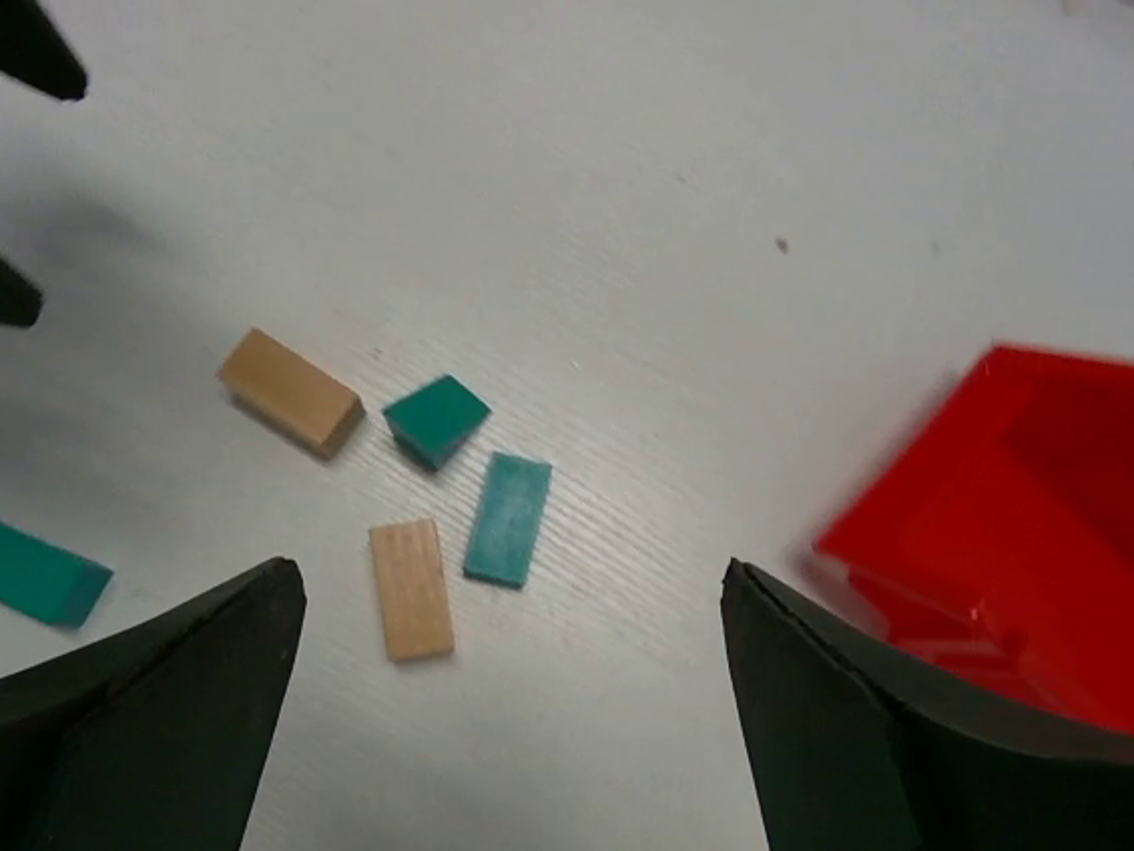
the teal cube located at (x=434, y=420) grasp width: 3 cm.
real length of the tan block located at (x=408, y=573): 5 cm.
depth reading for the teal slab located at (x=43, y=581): 28 cm.
